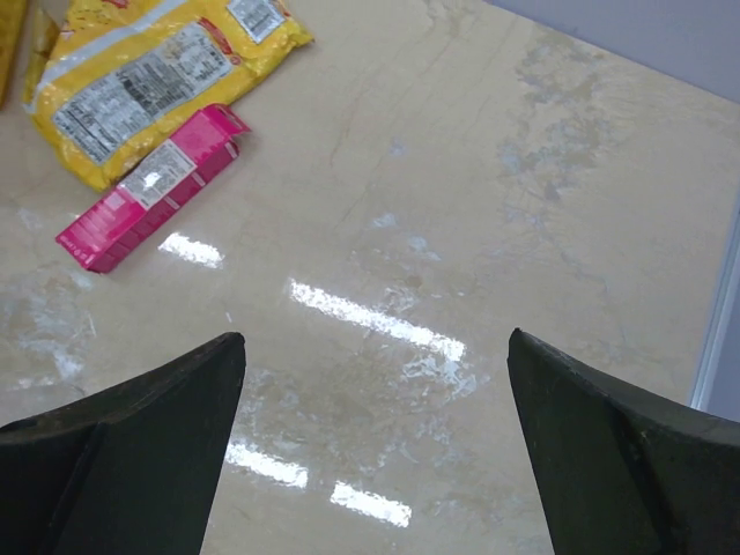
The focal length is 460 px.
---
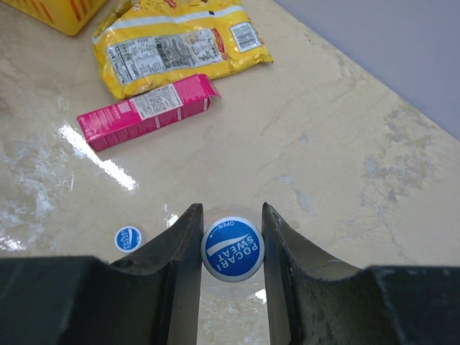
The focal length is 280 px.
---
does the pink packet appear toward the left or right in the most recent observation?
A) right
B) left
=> B
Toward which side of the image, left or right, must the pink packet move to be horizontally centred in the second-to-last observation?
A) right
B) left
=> A
